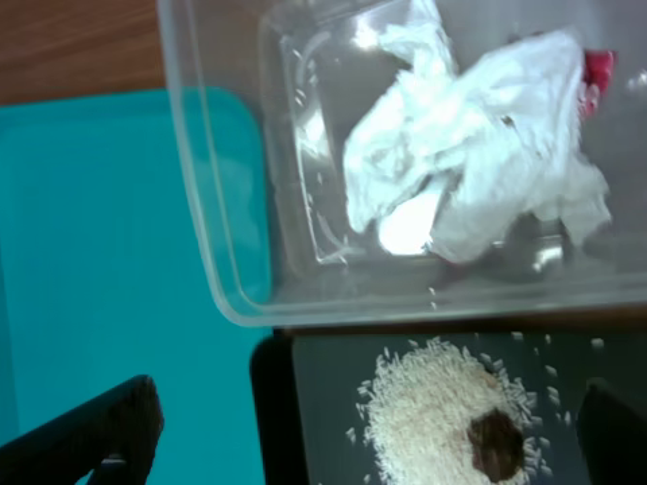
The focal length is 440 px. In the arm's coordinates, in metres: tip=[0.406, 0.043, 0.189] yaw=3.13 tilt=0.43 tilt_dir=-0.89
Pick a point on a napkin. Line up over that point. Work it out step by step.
Napkin: pixel (480, 135)
Going straight down, the gripper lands at: (452, 267)
Error right in the image ≈ 0.016 m
Error up in the image ≈ 0.076 m
Image right, in the arm's axes = (cos(yaw), sin(yaw)) = (cos(3.13), sin(3.13)) = (-1.000, 0.012)
Image up, in the arm's axes = (-sin(yaw), cos(yaw)) = (-0.012, -1.000)
Move = error right × image right + error up × image up = 0.016 × (-1.000, 0.012) + 0.076 × (-0.012, -1.000) = (-0.017, -0.076) m
Goal = tip + move = (0.406, 0.043) + (-0.017, -0.076) = (0.389, -0.033) m
Distance to move = √((-0.017)² + (-0.076)²) = 0.078 m
Already lined up (within 0.02 m)? 0.078 ≥ 0.02, so no
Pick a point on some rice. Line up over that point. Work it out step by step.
Rice: pixel (432, 391)
Going straight down, the gripper lands at: (452, 267)
Error right in the image ≈ -0.012 m
Error up in the image ≈ -0.084 m
Image right, in the arm's axes = (cos(yaw), sin(yaw)) = (cos(3.13), sin(3.13)) = (-1.000, 0.012)
Image up, in the arm's axes = (-sin(yaw), cos(yaw)) = (-0.012, -1.000)
Move = error right × image right + error up × image up = -0.012 × (-1.000, 0.012) + (-0.084) × (-0.012, -1.000) = (0.013, 0.084) m
Goal = tip + move = (0.406, 0.043) + (0.013, 0.084) = (0.419, 0.127) m
Distance to move = √(0.013² + 0.084²) = 0.085 m
Already lined up (within 0.02 m)? 0.085 ≥ 0.02, so no
